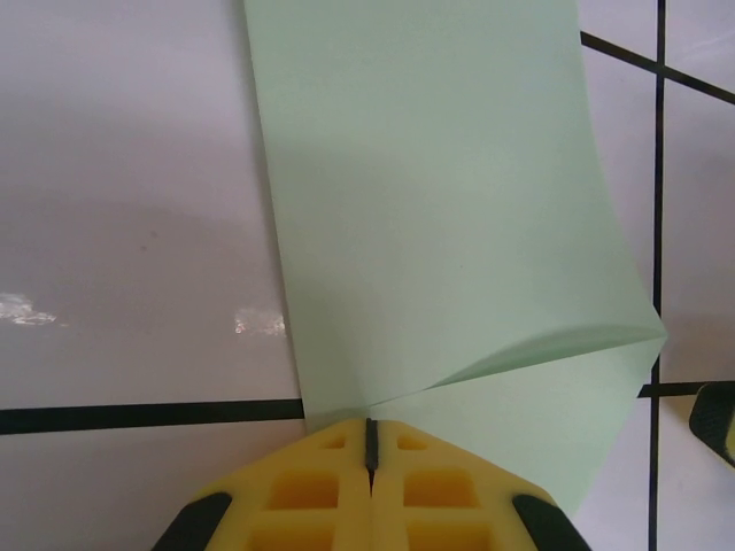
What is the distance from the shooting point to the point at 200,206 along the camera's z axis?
0.084 meters

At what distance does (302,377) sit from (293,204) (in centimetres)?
3.5

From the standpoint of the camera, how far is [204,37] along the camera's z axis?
0.280 ft

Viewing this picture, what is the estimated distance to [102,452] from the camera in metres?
0.076

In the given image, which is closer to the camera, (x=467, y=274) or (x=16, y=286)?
(x=16, y=286)

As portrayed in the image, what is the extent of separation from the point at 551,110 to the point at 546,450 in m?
0.090

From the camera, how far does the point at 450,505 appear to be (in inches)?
2.90

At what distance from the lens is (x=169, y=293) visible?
0.082m

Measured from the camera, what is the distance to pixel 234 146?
0.087 m

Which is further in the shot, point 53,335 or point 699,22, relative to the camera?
point 699,22

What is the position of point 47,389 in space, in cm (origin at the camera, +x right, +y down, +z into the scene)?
(-5.2, 1.8, 7.4)

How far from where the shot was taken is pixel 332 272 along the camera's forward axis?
95mm

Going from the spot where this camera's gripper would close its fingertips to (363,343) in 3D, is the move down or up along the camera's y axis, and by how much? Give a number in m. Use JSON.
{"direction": "up", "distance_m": 0.020}

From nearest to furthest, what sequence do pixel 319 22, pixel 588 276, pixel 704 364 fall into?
pixel 319 22
pixel 588 276
pixel 704 364

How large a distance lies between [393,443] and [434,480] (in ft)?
0.035

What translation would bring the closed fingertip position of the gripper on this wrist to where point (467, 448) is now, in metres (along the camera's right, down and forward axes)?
(0.023, 0.006, 0.013)

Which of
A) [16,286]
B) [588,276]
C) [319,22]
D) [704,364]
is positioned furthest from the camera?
[704,364]

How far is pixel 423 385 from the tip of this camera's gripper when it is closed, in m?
0.018

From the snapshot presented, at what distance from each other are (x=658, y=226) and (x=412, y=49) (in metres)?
0.095

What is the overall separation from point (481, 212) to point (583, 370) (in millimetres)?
53

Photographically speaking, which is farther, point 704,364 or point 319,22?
point 704,364

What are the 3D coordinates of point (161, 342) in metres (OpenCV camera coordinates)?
(-0.036, 0.012, 0.081)

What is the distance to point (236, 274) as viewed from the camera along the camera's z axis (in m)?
0.086

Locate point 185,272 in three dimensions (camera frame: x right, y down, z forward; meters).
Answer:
(-0.033, -0.001, 0.083)

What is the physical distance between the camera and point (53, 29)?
2.97 inches

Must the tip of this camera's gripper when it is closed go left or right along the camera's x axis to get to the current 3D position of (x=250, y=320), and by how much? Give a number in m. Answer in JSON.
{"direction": "left", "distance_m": 0.023}

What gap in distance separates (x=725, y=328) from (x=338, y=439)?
0.145m
